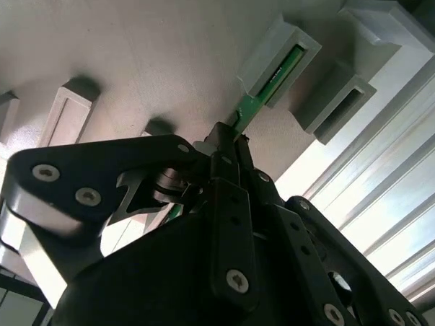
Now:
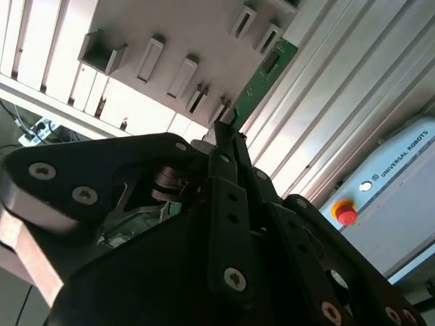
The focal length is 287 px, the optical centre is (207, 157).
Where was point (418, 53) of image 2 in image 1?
out of view
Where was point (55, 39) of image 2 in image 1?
out of view
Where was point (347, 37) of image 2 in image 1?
out of view
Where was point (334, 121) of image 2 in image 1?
[421, 235]
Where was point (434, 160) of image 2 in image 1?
out of view
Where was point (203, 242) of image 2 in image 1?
on the gripper
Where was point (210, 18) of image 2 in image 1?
[201, 46]
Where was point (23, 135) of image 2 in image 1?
out of view
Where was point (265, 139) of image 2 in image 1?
hidden
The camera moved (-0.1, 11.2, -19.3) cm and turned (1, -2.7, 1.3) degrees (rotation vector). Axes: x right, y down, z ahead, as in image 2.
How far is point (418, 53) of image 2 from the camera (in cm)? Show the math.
Same point in image 1: out of view, so can't triangulate
Estimated depth ≈ 35.6 cm
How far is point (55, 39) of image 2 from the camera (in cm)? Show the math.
Same point in image 1: out of view, so can't triangulate
Estimated depth ≈ 36.2 cm
